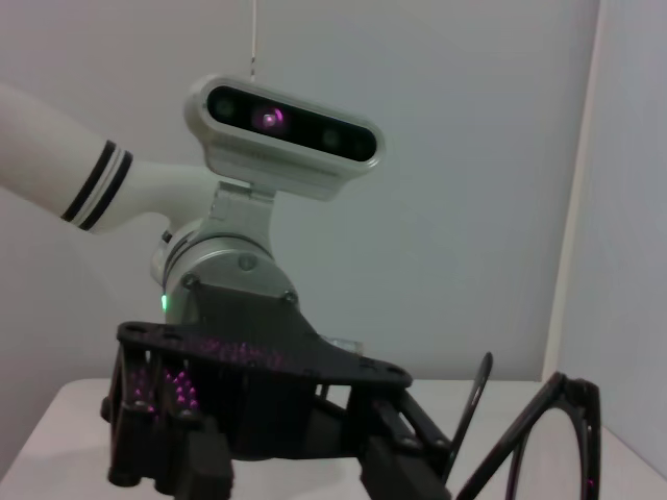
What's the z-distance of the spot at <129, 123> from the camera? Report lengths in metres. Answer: 0.619
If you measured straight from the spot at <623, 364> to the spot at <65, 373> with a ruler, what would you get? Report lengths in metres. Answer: 0.551
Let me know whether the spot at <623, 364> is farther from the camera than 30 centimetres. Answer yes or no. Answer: yes
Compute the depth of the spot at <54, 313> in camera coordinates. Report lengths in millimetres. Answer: 643
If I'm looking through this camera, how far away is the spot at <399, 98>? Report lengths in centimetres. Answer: 64.9
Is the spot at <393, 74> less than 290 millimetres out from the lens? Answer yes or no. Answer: no
